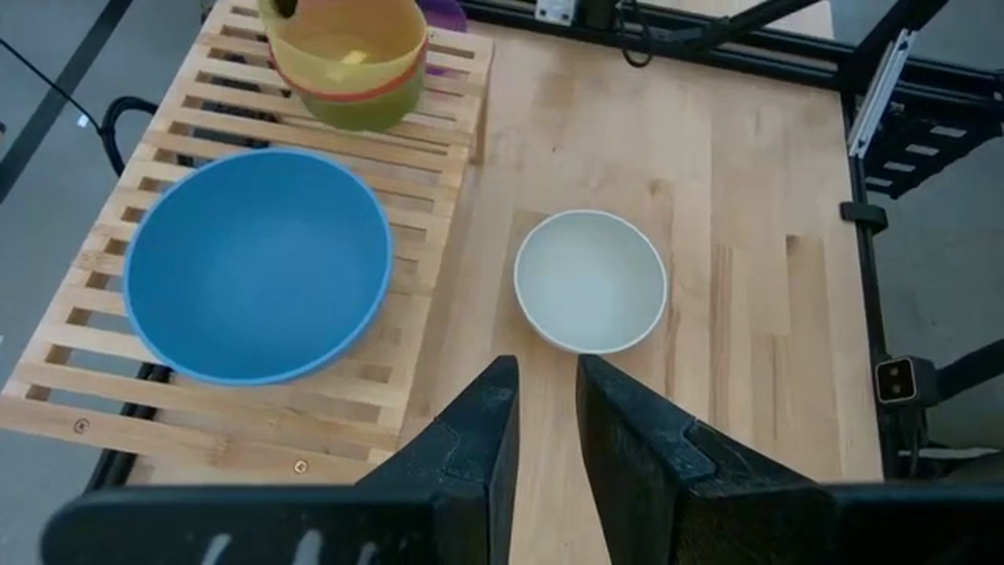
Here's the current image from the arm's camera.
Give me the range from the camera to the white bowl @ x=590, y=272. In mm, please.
544 millimeters
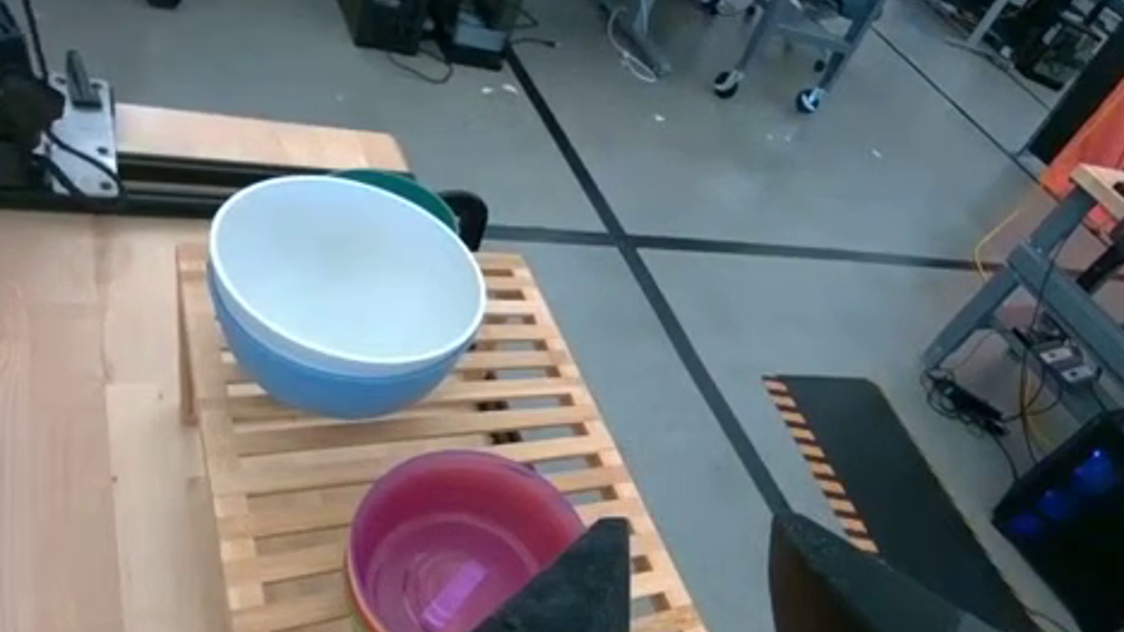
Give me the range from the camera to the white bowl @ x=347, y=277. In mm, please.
489 millimeters
